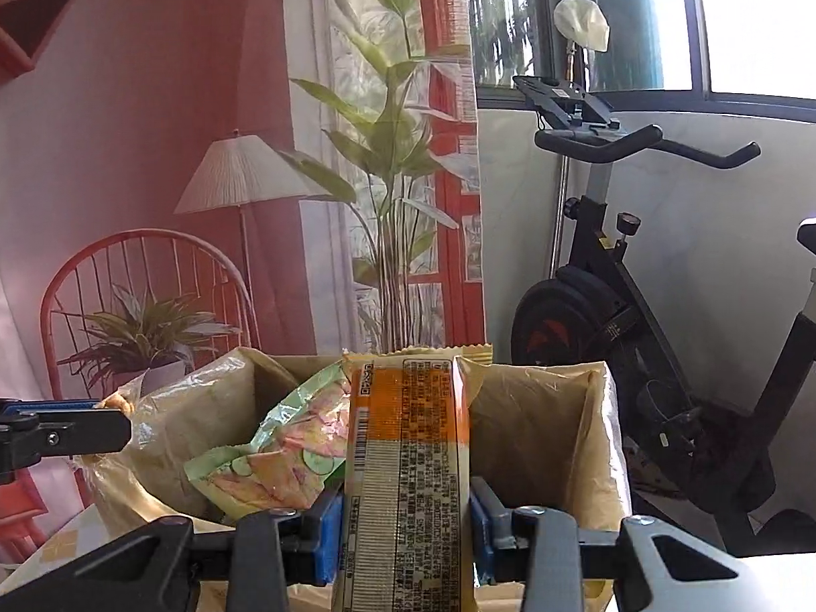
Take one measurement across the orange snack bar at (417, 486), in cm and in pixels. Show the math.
Physical size ≈ 3.1 cm
Edge pixels: (345, 489), (468, 485)
Size in pixels = √((468 - 345)² + (489 - 485)²) = 123 px
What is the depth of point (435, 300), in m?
1.039
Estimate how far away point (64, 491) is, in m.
0.808
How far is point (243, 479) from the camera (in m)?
0.294
